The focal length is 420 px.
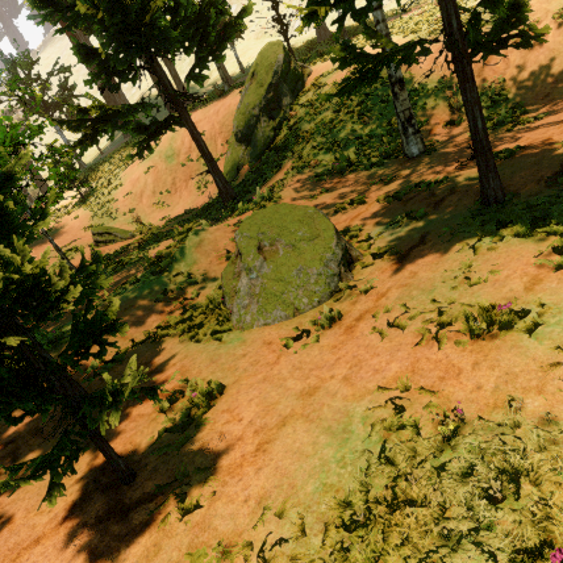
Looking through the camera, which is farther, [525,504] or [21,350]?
[21,350]

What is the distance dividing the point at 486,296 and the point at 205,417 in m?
3.93

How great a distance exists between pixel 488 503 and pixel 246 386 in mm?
3516

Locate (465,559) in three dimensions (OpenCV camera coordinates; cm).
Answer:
(124, 188, 262)

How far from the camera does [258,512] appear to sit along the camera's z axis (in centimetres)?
375

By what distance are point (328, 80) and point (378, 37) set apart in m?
12.0

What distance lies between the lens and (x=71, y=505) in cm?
507

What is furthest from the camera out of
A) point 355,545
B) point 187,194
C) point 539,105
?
point 187,194

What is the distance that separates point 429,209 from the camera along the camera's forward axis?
868 cm

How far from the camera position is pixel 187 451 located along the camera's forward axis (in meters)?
5.02

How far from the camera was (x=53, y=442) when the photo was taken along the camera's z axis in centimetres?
683

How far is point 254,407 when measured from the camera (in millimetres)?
5249

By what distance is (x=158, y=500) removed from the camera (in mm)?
4488

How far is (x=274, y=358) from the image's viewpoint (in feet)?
20.0

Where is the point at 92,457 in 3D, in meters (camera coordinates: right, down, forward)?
(-2.54, 2.41, 5.86)

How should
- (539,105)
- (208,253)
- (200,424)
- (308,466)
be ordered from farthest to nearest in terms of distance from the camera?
(539,105)
(208,253)
(200,424)
(308,466)

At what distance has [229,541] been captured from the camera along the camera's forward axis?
142 inches

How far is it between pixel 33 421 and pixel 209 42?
1481 centimetres

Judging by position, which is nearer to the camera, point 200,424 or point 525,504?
point 525,504

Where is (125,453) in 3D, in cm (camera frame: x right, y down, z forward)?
(-201, 226, 557)

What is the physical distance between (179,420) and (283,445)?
1845mm

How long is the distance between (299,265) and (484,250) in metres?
3.09

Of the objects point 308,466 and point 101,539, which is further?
point 101,539
